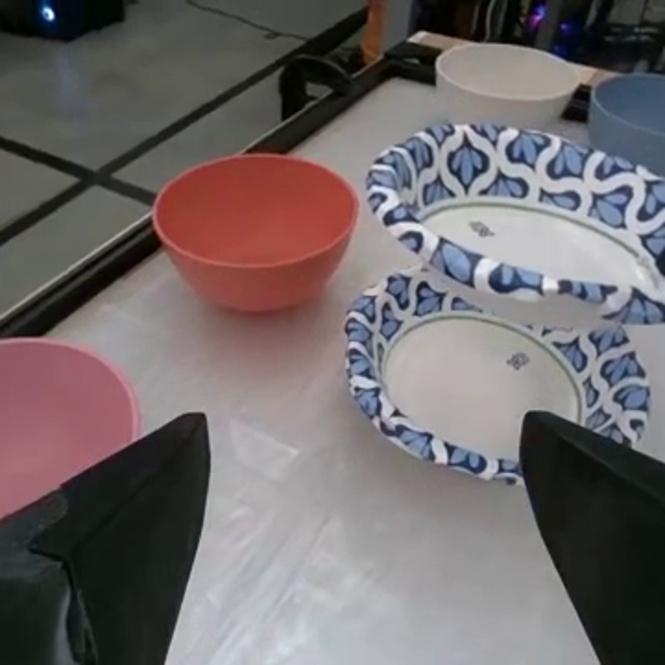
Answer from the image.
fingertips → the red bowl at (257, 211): 16.6 in
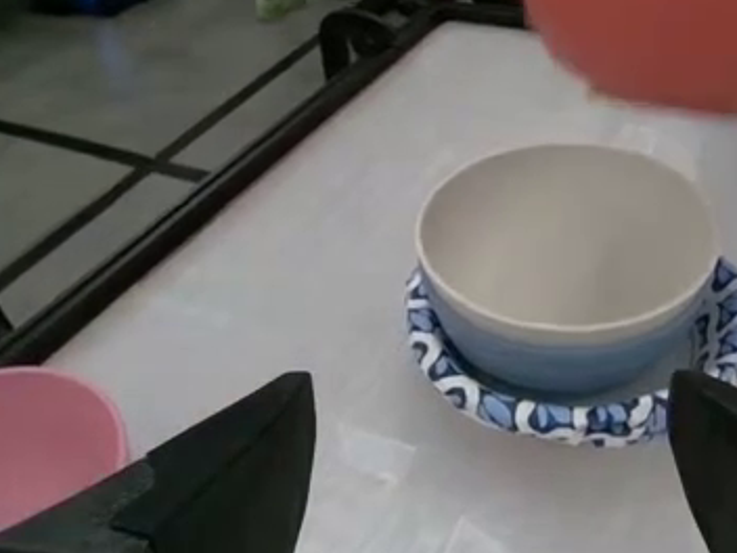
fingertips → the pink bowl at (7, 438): 12.6 in
